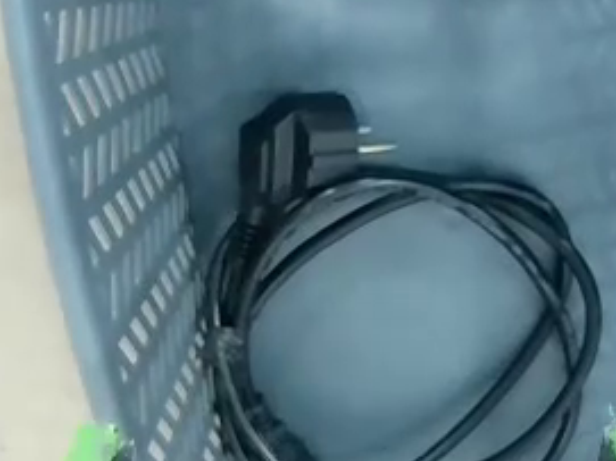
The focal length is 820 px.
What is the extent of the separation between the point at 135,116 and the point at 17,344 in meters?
0.14

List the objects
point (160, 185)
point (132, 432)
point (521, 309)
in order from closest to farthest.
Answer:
point (132, 432) → point (160, 185) → point (521, 309)

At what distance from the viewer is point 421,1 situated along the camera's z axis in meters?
0.30

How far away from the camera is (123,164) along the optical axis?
0.25 meters

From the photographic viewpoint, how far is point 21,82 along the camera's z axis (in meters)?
0.19

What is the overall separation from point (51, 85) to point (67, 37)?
0.063ft

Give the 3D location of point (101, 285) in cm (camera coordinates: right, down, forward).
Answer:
(-5.6, 1.4, 21.7)

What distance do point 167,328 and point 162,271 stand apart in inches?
0.75

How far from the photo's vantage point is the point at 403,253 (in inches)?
12.88

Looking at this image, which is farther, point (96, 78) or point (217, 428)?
point (217, 428)

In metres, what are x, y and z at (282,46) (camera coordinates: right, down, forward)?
(-0.010, -0.068, 0.303)

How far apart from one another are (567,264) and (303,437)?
0.14 meters

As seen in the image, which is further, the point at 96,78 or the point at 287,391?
the point at 287,391

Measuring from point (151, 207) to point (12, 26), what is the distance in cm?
9.8

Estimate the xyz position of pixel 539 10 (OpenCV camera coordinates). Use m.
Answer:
(0.085, -0.083, 0.295)

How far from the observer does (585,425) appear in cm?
35.0

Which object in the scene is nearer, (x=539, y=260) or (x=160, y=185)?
(x=160, y=185)

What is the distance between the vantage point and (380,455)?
0.36 meters

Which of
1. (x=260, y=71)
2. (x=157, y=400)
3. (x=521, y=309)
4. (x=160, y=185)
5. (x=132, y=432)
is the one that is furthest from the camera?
(x=521, y=309)

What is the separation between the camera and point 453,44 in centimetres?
30.0

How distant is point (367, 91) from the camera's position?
30.8cm

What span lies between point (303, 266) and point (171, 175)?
0.212 feet

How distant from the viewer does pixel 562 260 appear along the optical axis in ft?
1.05
